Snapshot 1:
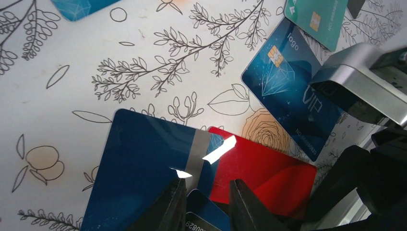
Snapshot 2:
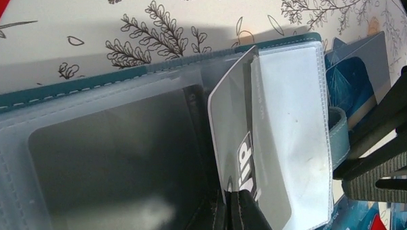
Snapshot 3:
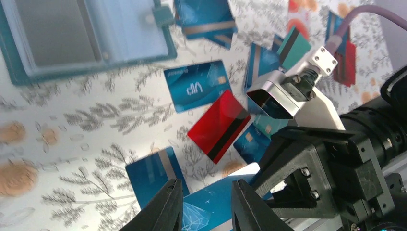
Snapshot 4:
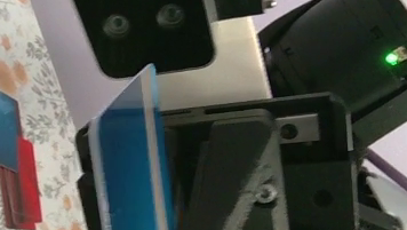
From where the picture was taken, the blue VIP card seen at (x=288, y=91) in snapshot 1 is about thirteen centimetres away.
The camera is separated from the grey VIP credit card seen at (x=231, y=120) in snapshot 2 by ten centimetres.
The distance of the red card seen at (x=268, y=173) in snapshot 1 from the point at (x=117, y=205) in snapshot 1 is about eight centimetres.
